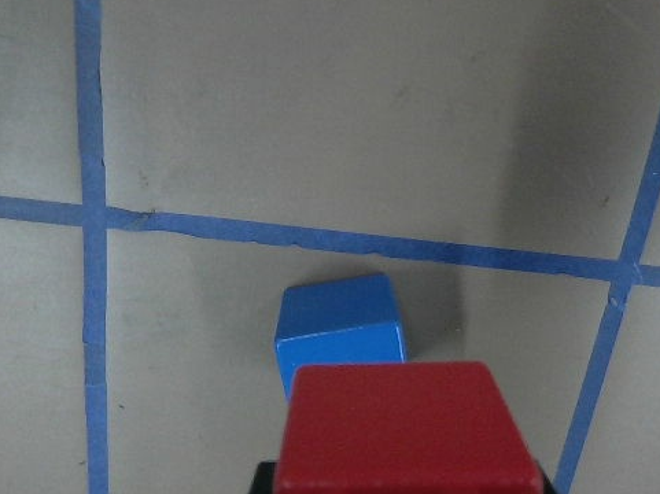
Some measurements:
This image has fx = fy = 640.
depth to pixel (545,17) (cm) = 25
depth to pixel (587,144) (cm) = 27
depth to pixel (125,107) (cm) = 26
